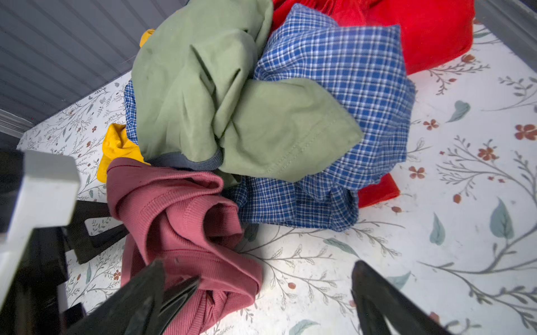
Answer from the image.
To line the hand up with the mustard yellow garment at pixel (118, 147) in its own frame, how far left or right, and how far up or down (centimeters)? 26.8 centimeters left, 5.0 centimeters down
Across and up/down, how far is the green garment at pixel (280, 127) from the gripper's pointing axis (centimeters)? 1.8 centimeters right, 4.4 centimeters up
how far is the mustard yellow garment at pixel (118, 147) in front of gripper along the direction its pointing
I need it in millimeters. 279 millimeters
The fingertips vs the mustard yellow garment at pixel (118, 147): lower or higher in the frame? lower
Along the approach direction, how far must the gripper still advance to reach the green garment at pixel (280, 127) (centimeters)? 8.2 centimeters
